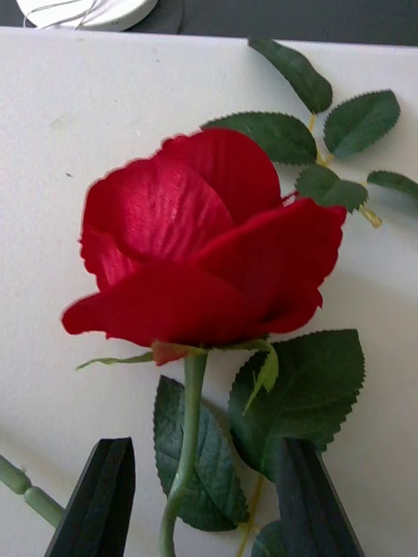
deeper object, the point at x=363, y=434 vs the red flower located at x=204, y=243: The point at x=363, y=434.
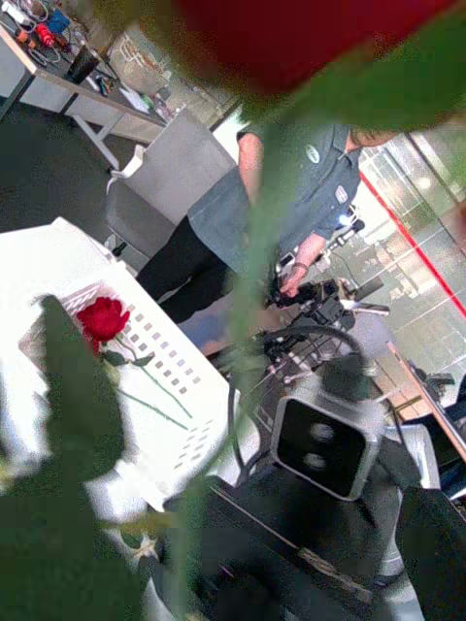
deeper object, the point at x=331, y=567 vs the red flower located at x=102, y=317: The red flower located at x=102, y=317.
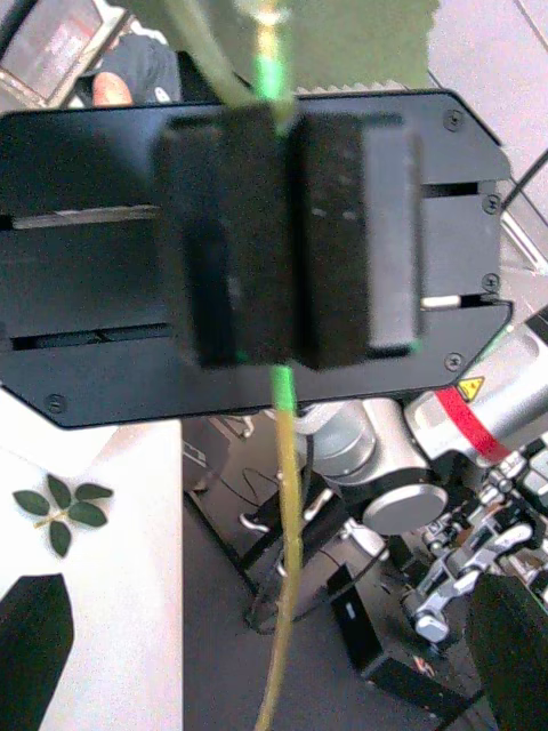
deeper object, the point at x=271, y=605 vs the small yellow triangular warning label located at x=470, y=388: The point at x=271, y=605.
